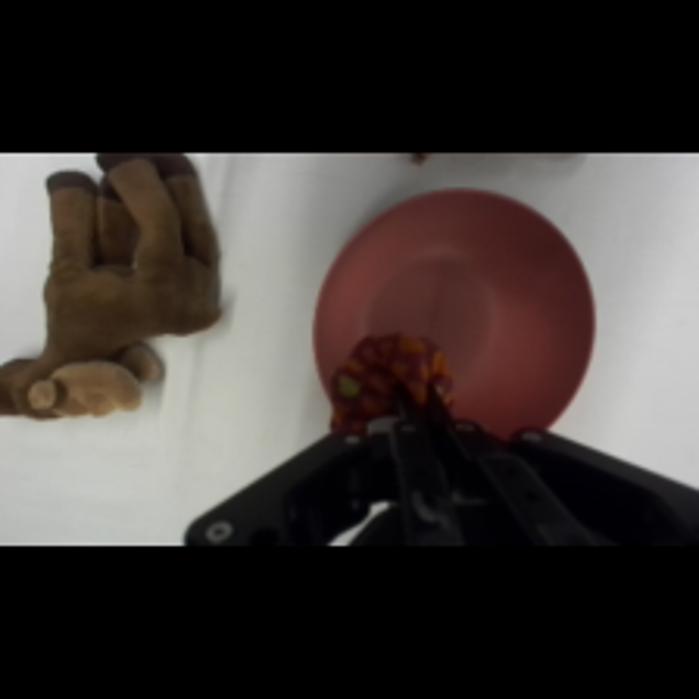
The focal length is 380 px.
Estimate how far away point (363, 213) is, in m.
0.281
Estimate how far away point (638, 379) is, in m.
0.305
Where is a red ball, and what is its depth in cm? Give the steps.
Location: (391, 376)
Edge pixels: (331, 395), (444, 360)
Apparent size = sqrt((444 - 331)^2 + (395 - 360)^2) = 118 px
True size: about 5.0 cm
Distance = focal length * true size / apparent size = 380 * 5.0 / 118 = 16.1 cm
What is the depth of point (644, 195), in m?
0.281
